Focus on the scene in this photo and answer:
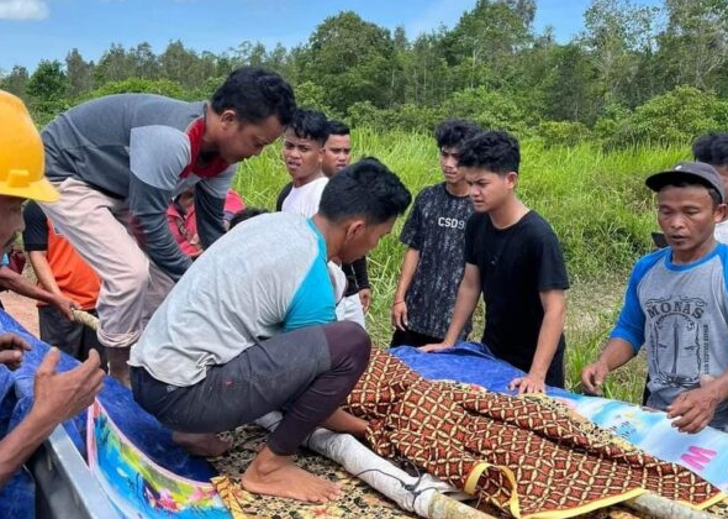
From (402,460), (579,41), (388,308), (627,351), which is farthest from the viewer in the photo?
(579,41)

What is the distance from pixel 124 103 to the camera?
2753 millimetres

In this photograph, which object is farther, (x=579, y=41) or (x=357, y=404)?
(x=579, y=41)

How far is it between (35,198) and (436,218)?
225 centimetres

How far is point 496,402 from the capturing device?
2462 millimetres

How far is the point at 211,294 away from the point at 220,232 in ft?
4.87

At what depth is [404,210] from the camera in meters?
2.16

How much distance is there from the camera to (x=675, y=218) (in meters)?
2.30

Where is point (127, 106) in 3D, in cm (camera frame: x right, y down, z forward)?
(-89, -58, 274)

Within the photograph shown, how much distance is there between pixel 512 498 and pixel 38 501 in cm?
116

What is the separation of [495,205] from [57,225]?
1736 millimetres

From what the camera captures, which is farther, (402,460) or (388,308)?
(388,308)

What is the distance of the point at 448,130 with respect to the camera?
363 cm

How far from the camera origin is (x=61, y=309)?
318cm

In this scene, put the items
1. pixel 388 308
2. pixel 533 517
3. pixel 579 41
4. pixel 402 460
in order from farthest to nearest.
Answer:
1. pixel 579 41
2. pixel 388 308
3. pixel 402 460
4. pixel 533 517

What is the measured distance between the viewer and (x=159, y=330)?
6.63 feet

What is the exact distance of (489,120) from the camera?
15.8 metres

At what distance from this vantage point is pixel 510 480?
1.96 metres

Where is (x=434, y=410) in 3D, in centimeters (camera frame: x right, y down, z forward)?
(23, 50, 236)

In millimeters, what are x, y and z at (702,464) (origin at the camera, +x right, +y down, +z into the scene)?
(1076, 649, 2262)

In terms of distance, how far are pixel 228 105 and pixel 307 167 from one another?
1127 mm

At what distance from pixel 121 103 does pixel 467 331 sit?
1.95 m
